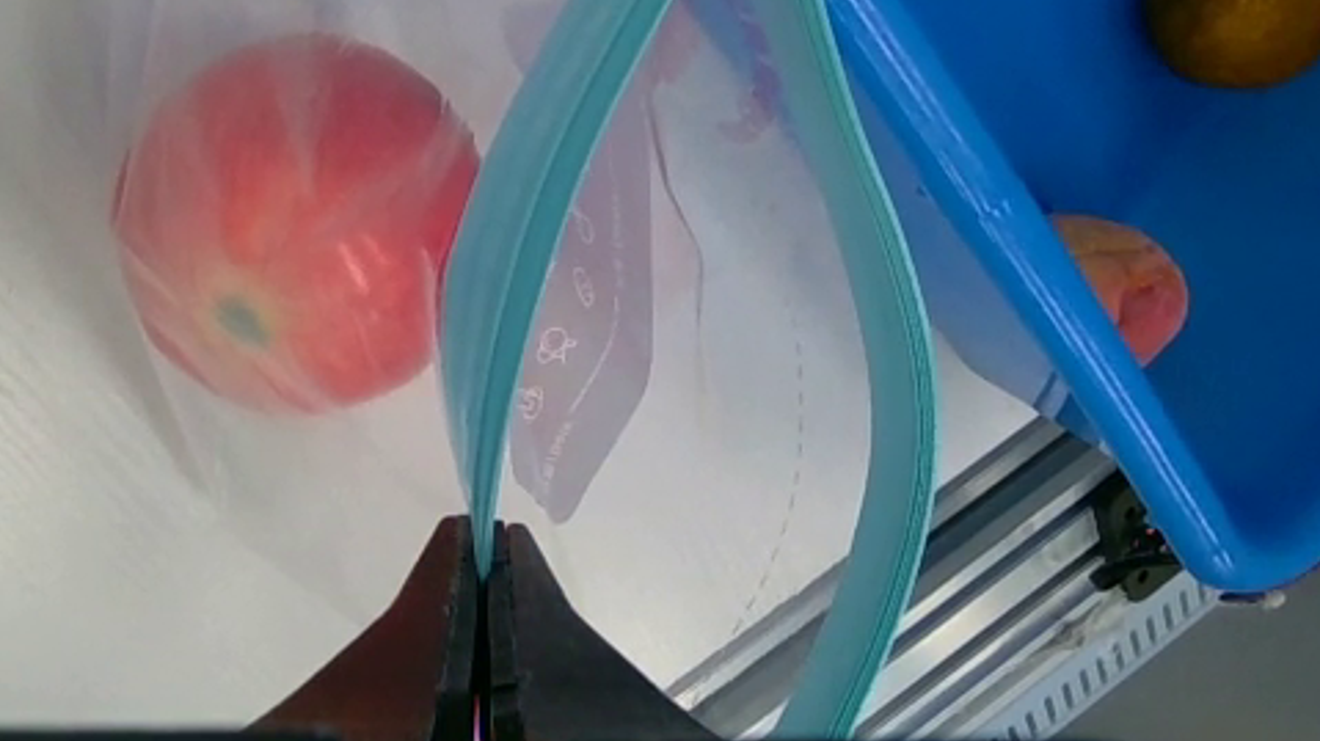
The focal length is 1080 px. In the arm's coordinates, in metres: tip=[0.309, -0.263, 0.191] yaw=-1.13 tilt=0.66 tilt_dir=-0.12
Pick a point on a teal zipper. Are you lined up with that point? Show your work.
Teal zipper: pixel (571, 152)
Where the gripper would land if it went straight down: (328, 367)
Offset right in the image ≈ 0.005 m
Offset up in the image ≈ 0.054 m
Image right, in the arm's axes = (cos(yaw), sin(yaw)) = (cos(-1.13), sin(-1.13)) = (0.427, -0.904)
Image up, in the arm's axes = (-sin(yaw), cos(yaw)) = (0.904, 0.427)
Move = offset right · image right + offset up · image up = 0.005 · (0.427, -0.904) + 0.054 · (0.904, 0.427) = (0.051, 0.019) m
Target = tip + move = (0.309, -0.263) + (0.051, 0.019) = (0.360, -0.244) m
Length of the move = √(0.051² + 0.019²) = 0.054 m
Lined up (within 0.02 m)? 0.054 ≥ 0.02, so no
